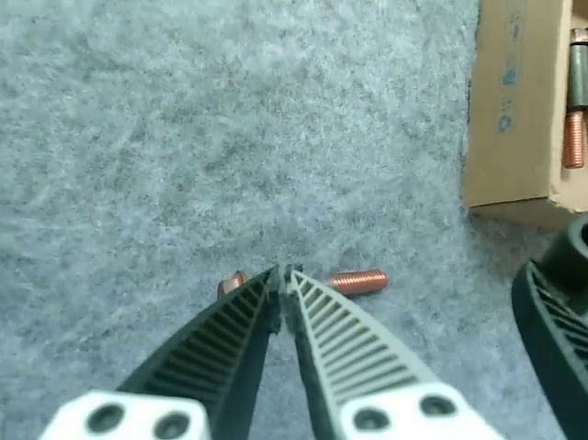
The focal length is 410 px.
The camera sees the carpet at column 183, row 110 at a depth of 17.0 cm.
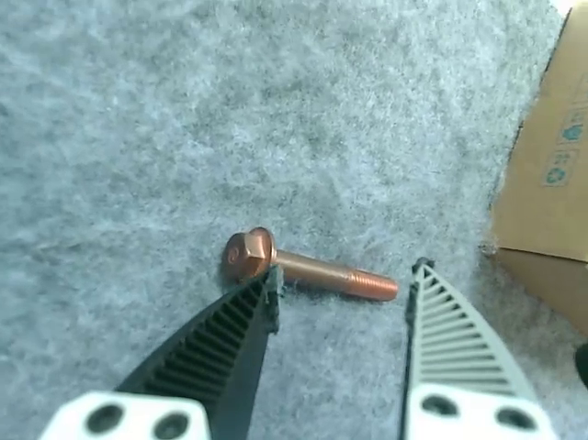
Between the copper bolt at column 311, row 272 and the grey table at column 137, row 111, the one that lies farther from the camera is the copper bolt.
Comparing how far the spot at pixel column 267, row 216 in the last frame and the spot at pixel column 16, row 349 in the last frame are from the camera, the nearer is the spot at pixel column 16, row 349 in the last frame.
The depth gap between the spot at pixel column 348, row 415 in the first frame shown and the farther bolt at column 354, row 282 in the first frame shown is 10.8 cm.
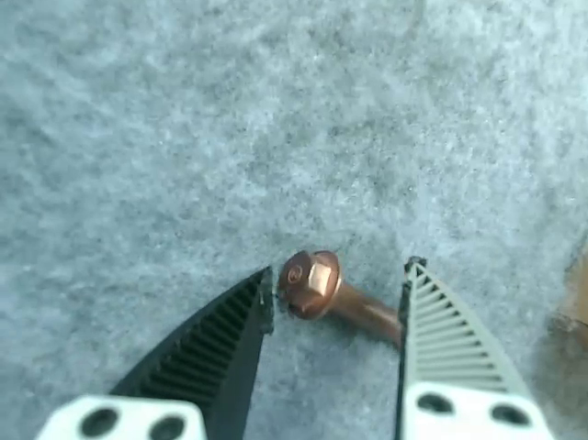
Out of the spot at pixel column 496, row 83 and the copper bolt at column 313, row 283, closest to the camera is the copper bolt at column 313, row 283.
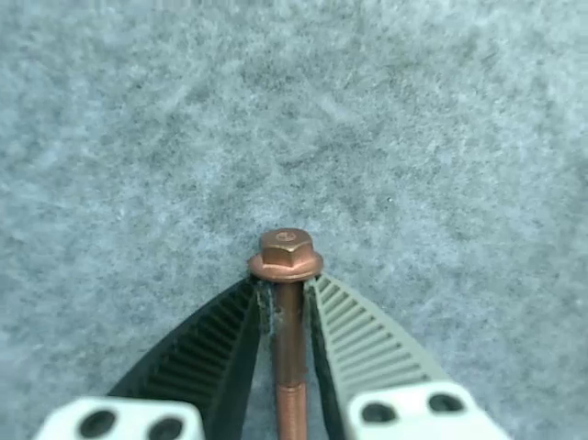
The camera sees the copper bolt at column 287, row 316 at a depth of 11.6 cm.
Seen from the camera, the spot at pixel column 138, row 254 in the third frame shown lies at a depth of 10.6 cm.
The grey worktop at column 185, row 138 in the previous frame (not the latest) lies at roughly 10.6 cm from the camera.
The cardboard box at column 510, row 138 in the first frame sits 18.5 cm from the camera.
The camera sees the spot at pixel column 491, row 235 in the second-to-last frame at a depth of 15.3 cm.
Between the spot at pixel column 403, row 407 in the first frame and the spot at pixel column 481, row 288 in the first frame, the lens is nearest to the spot at pixel column 403, row 407 in the first frame.
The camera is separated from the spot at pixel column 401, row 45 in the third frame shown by 12.6 cm.
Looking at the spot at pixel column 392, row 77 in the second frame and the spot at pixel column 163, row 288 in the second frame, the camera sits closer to the spot at pixel column 163, row 288 in the second frame.
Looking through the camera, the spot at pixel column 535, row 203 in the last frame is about 13.5 cm away.
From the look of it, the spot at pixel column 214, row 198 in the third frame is 11.1 cm from the camera.
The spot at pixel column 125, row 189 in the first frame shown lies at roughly 15.9 cm from the camera.
